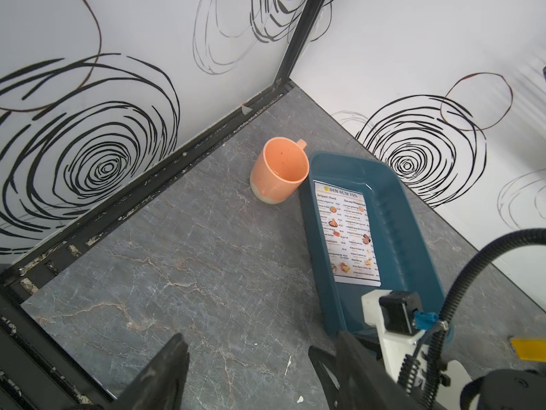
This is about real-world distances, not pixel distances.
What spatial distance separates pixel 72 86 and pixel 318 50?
1.942ft

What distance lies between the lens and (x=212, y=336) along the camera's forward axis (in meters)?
0.33

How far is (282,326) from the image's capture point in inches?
14.60

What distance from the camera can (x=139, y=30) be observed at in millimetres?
253

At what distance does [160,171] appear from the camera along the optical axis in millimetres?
433

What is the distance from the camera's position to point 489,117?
0.54m

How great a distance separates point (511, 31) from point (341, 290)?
1.800 ft

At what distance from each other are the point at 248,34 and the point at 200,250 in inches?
15.03

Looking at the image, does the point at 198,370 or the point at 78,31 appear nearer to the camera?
the point at 78,31

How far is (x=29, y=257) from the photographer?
12.03 inches

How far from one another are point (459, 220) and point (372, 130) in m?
0.35

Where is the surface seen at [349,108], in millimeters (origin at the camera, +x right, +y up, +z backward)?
(218, 259, -677)

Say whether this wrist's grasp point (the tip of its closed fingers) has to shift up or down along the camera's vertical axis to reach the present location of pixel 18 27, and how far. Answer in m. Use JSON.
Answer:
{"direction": "up", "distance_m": 0.182}

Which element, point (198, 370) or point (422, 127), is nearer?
point (198, 370)

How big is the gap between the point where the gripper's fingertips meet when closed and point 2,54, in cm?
27.8

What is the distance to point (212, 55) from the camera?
1.259 ft

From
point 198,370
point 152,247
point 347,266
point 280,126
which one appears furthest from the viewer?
point 280,126

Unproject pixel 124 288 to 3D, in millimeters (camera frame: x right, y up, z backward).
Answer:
(-208, -109, -307)

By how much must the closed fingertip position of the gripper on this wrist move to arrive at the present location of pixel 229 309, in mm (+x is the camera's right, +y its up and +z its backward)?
(-63, -100, -255)

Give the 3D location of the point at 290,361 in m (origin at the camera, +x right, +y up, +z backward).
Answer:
(0.026, -0.227, -0.354)

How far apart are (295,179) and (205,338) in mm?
290

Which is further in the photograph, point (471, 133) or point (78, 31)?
point (471, 133)

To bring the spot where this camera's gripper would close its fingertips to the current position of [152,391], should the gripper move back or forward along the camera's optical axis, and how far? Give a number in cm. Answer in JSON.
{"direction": "back", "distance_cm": 3.2}

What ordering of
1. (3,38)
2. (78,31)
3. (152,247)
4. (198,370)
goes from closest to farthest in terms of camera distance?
(3,38), (78,31), (198,370), (152,247)

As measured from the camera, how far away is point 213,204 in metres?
0.41

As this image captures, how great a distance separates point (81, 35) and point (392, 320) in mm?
393

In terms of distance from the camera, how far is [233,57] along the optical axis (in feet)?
1.45
